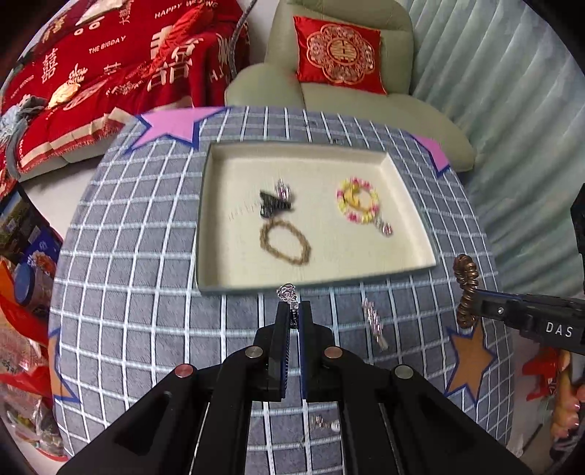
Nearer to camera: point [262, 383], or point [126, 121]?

Point [262, 383] is closer to the camera.

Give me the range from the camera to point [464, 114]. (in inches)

27.4 inches from the camera.

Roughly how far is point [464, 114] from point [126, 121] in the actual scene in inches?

I get 58.8 inches.

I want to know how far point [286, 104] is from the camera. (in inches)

Its depth is about 21.5 inches.

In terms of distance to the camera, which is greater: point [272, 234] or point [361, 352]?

It would be point [272, 234].

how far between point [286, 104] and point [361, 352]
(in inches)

Somewhere around 24.6 inches.

